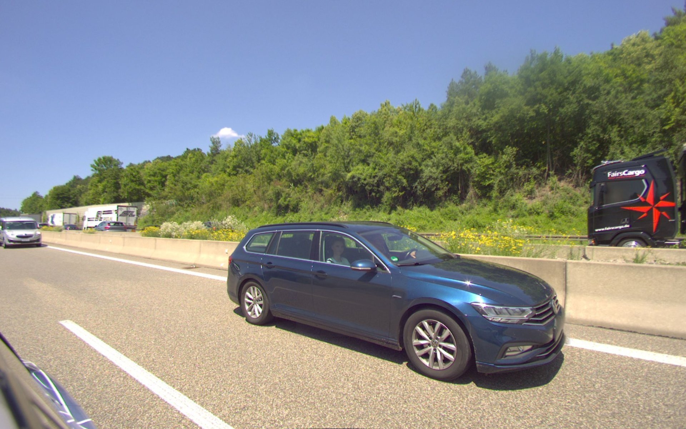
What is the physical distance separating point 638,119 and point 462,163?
1404 cm

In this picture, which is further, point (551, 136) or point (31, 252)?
point (551, 136)

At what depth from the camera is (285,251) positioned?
6212 millimetres

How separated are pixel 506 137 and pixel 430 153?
24.0ft

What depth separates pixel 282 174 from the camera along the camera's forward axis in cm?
5410

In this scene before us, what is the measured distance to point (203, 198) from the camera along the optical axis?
69010 mm

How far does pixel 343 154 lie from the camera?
1788 inches

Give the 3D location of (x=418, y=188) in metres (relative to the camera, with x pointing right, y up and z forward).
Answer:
(8.23, 2.44, 36.33)

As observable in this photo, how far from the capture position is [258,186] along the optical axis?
198 ft

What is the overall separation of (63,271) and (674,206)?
20347mm

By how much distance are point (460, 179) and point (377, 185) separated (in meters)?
9.02

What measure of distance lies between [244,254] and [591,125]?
33.5 metres

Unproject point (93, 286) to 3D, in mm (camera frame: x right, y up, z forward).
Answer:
(-5773, -1680, 8406)

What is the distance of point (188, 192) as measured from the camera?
247 ft

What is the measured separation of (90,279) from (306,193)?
45.2 metres

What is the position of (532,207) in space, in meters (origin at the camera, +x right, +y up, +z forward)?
(16.15, 0.44, 29.57)

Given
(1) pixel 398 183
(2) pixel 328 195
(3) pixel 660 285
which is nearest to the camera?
(3) pixel 660 285

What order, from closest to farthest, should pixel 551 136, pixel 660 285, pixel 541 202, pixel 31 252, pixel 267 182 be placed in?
1. pixel 660 285
2. pixel 31 252
3. pixel 541 202
4. pixel 551 136
5. pixel 267 182

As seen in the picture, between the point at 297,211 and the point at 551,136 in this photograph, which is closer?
the point at 551,136

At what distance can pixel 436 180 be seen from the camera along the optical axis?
35.4m

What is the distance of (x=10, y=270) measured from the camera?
38.1 ft

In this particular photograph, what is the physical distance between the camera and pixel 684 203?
39.8 feet

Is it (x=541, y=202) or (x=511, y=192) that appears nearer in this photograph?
(x=541, y=202)
